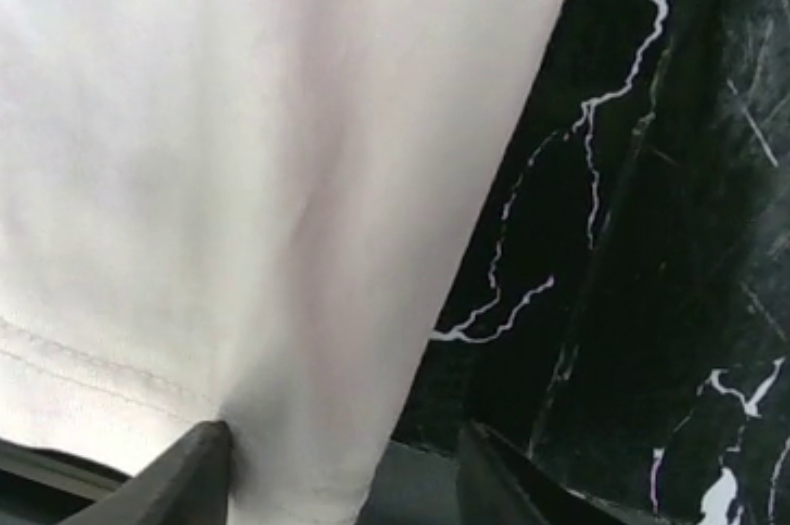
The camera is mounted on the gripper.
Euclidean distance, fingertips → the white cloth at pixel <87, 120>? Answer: approximately 0.068 metres
